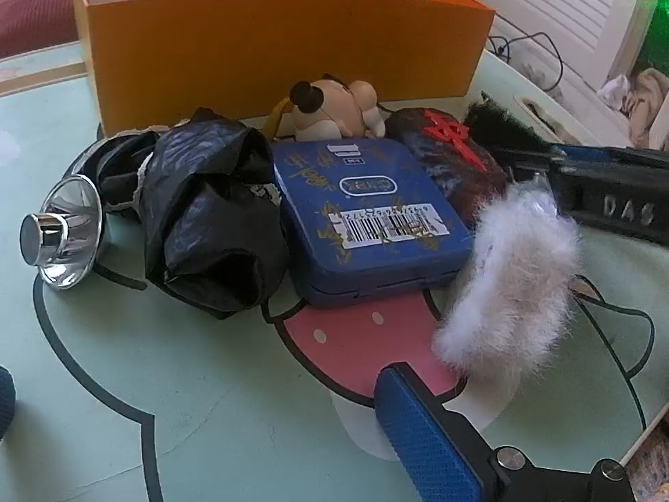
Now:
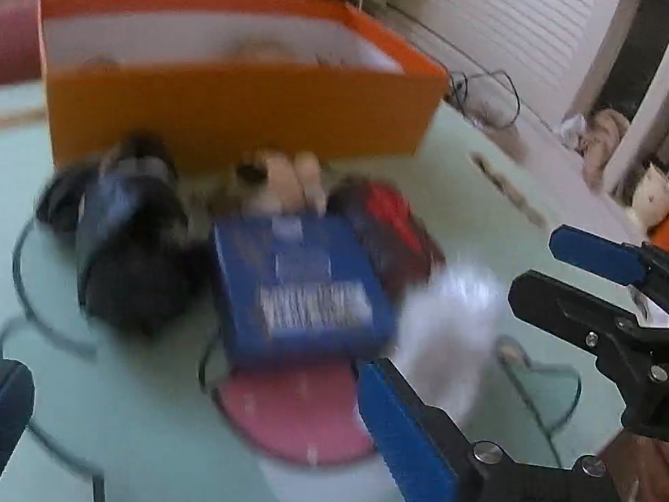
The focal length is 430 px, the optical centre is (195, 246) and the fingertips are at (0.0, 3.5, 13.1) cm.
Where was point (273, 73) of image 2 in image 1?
out of view
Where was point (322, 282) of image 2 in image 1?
[393, 205]
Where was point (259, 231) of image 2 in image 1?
[321, 155]
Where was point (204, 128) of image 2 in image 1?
[253, 60]
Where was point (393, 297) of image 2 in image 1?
[466, 217]
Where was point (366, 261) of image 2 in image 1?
[433, 185]
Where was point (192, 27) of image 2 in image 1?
out of view
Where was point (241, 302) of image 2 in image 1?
[312, 224]
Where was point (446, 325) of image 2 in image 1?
[527, 240]
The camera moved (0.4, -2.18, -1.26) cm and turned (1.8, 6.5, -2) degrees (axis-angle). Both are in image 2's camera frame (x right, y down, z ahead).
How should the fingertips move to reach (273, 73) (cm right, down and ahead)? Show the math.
Match in image 1: out of view, so can't triangulate
Depth by eye ≈ 18.0 cm
Right of the camera ≈ 3.5 cm
Down from the camera ≈ -7.8 cm
Offset = (right, down, depth) - fingertips = (3.5, -7.8, 18.0) - (0.0, 3.5, 13.1) = (3.5, -11.3, 4.9) cm
Between the fingers? no
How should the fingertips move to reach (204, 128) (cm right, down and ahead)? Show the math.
Match in image 1: (253, 60)
Lens distortion: too large to triangulate
Depth by eye ≈ 19.5 cm
Right of the camera = (x - centre x) · depth / focal length = (204 - 195) · 19.5 / 430 = 0.4 cm
Down from the camera = (y - centre y) · depth / focal length = (128 - 246) · 19.5 / 430 = -5.4 cm
Offset = (right, down, depth) - fingertips = (0.4, -5.4, 19.5) - (0.0, 3.5, 13.1) = (0.4, -8.9, 6.4) cm
Between the fingers? no
